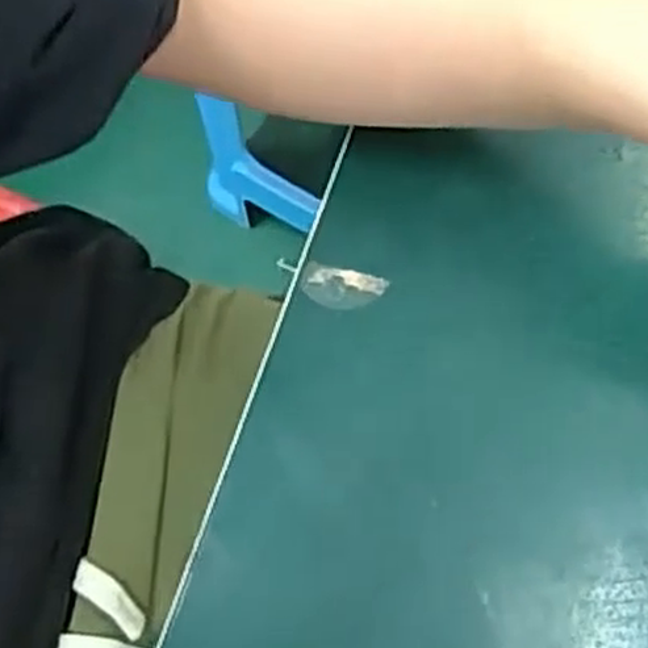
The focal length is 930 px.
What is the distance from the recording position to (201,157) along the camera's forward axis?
1224mm

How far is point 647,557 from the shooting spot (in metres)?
0.294

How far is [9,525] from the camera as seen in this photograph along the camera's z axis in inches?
17.36

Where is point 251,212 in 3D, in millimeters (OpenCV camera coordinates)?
(-85, -141, 1198)

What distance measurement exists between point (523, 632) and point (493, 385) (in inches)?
3.30

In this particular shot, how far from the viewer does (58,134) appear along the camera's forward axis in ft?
1.156

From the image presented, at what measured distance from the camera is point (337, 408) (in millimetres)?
333

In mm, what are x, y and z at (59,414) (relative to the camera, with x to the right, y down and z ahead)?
(-117, 41, 454)

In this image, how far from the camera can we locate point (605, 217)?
0.341m

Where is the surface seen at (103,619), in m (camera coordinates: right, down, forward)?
(-0.094, 0.131, 0.440)

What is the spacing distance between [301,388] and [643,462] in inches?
4.81

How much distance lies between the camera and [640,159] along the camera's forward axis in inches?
13.59

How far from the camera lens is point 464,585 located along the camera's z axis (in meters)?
0.302

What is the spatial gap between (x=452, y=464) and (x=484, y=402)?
25mm

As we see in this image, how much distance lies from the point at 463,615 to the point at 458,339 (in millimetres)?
96

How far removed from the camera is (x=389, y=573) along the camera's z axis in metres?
0.308
